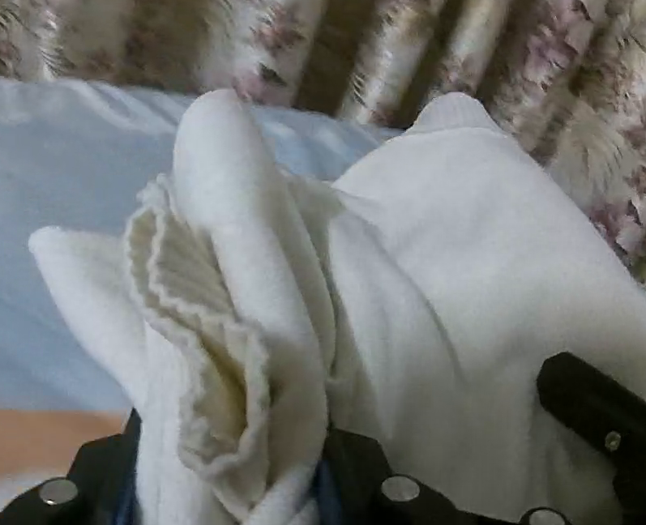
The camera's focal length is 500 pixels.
What depth would a depth sensor at the camera report for the spot at pixel 69,130 (cm)? Round it.
25 cm.
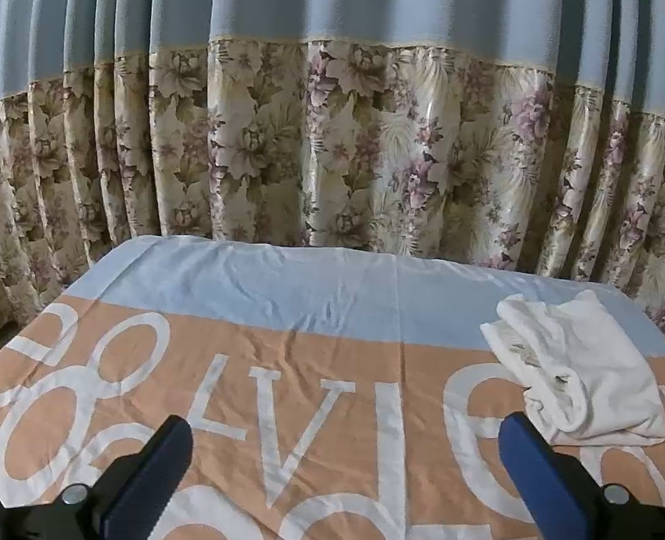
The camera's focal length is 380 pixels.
What depth would a depth sensor at the camera report for the spot at pixel 424,216 (cm)? Round it.
75 cm.
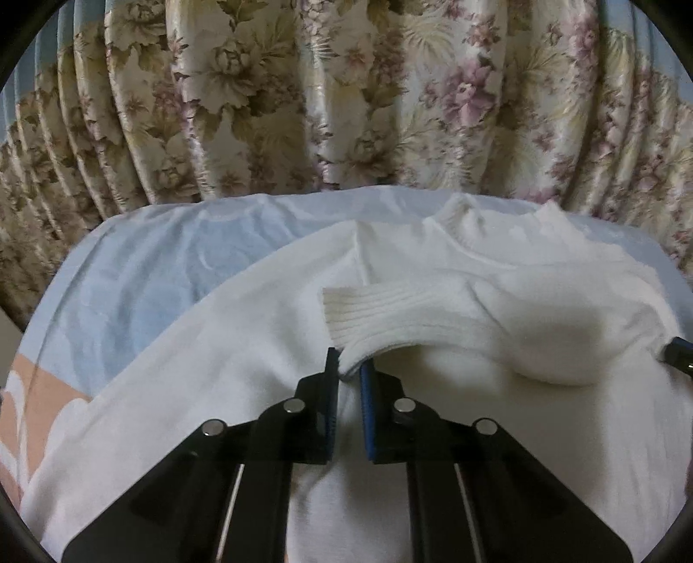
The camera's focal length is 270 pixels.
What depth would a depth sensor at the camera report for the spot at pixel 245,366 (cm)? Round it.
14 cm.
